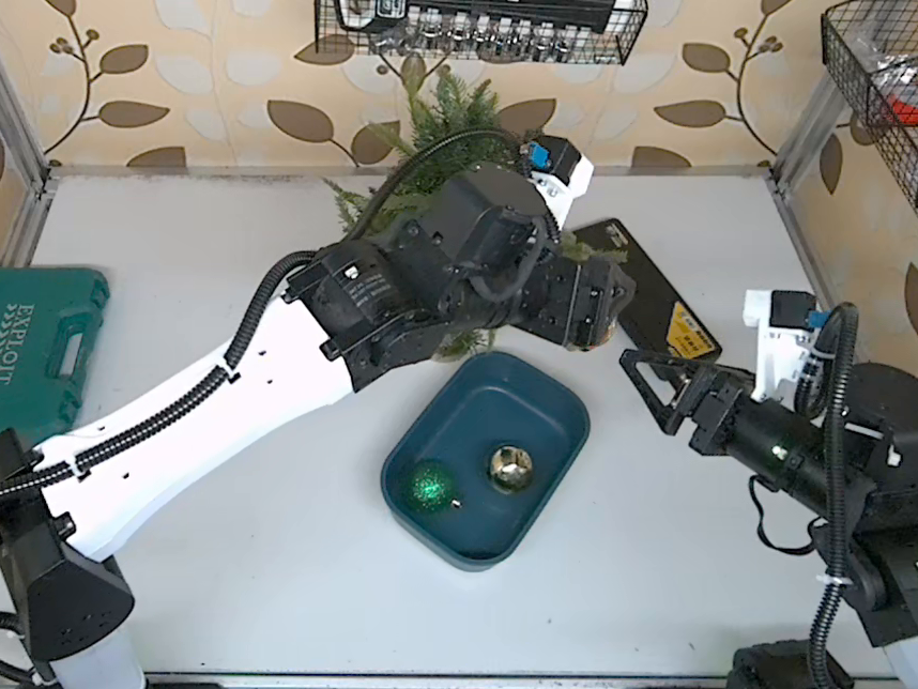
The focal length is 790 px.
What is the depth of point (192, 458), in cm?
44.1
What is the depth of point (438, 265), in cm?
49.6
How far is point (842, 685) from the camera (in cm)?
64.4
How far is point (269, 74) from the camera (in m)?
1.128
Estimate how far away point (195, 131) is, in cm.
121.2
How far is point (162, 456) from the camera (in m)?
0.435
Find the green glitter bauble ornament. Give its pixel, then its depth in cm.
(430, 487), 86.1 cm
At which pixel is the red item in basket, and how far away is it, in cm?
(902, 113), 83.4 cm
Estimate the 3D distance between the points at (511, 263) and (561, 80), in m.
0.710
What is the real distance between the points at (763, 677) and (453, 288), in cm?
46.9
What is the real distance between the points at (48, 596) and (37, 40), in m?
0.880
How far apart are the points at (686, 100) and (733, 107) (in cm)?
8.7
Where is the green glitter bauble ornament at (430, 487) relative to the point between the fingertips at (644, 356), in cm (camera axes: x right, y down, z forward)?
-17.9, 16.3, 15.3
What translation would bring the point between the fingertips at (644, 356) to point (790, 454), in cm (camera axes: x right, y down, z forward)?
6.6, 5.7, -11.9
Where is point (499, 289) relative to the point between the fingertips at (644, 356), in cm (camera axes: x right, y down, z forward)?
-15.9, -6.9, -16.4
